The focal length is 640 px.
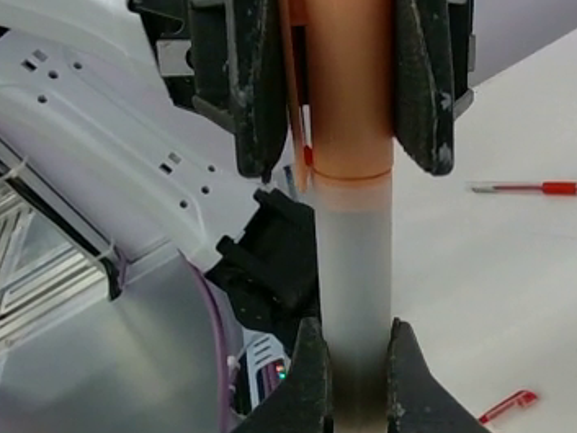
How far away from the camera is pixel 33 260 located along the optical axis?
1022mm

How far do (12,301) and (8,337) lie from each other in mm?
84

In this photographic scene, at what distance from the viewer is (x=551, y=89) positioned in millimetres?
639

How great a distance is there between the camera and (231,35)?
0.086 meters

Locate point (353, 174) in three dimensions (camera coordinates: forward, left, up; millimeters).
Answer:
(97, -10, 6)

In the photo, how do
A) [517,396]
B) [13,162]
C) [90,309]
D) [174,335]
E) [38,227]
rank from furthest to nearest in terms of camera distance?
[38,227], [90,309], [13,162], [174,335], [517,396]

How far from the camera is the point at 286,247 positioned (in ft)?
1.525

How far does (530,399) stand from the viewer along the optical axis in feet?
1.352

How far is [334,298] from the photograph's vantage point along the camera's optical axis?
0.114 meters

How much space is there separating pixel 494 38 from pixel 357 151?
719 mm

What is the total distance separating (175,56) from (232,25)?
20.3cm

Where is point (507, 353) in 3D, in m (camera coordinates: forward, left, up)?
(0.448, -0.161, -0.101)

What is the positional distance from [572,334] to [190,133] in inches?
12.06

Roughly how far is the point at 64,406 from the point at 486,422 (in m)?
0.480

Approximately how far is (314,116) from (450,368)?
16.13 inches

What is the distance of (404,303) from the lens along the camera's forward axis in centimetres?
54.2

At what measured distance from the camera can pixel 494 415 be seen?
1.355 ft

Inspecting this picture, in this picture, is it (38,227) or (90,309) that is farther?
(38,227)

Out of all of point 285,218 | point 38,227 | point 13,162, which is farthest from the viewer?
point 38,227

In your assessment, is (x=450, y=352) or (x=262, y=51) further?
(x=450, y=352)

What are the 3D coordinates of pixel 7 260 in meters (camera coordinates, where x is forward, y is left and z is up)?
(1.081, 0.444, -0.072)

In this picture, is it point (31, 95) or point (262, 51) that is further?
point (31, 95)

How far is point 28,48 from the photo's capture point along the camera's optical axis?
43.7cm
